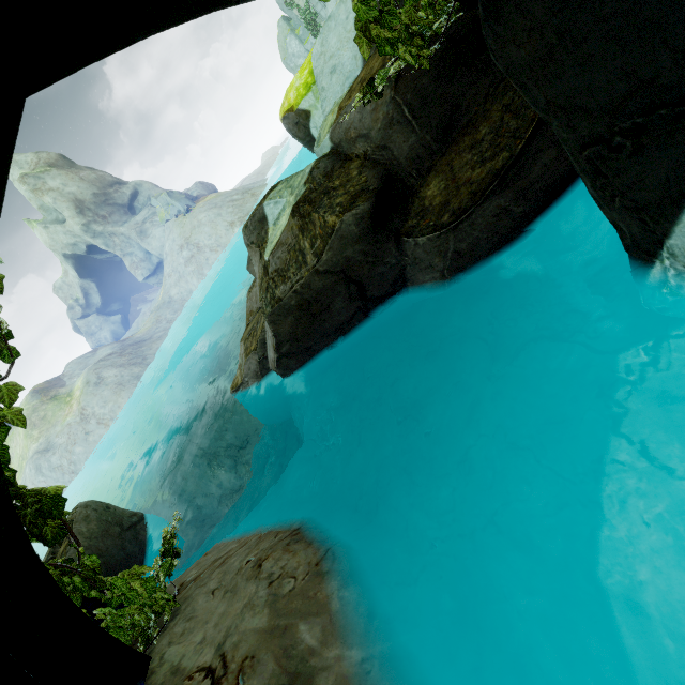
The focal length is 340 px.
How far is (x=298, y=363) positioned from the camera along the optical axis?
20.1ft

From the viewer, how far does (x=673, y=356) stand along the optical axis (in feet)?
8.45

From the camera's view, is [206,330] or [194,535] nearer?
[194,535]

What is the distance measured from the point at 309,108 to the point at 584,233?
6.71 meters

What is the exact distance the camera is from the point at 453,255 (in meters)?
4.00

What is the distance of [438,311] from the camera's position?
488 centimetres

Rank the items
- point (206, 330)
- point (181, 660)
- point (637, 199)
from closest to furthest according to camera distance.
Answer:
point (637, 199), point (181, 660), point (206, 330)

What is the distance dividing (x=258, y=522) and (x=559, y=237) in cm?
536

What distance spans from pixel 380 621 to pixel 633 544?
1.95 m

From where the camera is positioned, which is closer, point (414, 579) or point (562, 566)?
point (562, 566)

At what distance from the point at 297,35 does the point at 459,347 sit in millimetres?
49992

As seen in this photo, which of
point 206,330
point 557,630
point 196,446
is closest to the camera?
point 557,630

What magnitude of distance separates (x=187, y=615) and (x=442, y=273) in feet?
15.2

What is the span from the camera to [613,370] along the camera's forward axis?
2805mm

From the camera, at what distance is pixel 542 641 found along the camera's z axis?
230 cm

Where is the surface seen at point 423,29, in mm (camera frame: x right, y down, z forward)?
(755, -2924, 3199)

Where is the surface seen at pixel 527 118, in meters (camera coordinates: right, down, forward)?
(1.80, -2.19, 3.35)

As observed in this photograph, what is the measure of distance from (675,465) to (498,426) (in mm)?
1232

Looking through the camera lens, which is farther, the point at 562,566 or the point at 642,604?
the point at 562,566

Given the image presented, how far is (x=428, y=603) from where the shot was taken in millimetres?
2828

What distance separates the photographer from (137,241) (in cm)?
5397

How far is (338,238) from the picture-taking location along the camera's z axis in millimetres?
4520

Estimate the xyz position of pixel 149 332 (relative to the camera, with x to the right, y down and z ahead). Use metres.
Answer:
(-24.33, -1.28, 43.12)
